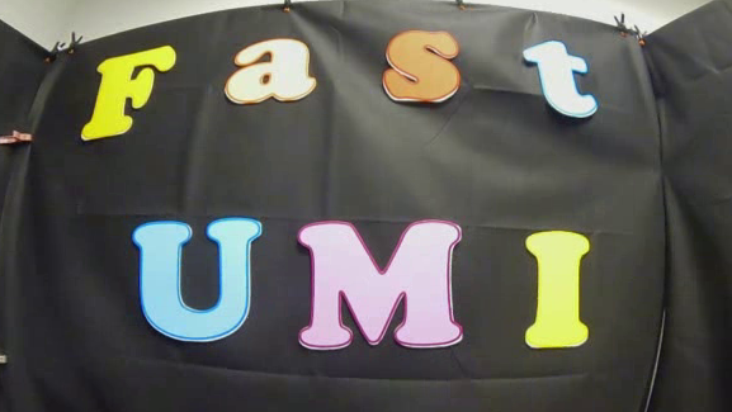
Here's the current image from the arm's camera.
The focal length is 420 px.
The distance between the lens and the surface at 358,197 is 930 mm.
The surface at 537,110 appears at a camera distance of 952 mm.
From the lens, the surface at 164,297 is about 862 mm away.
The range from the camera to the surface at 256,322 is 849 mm.
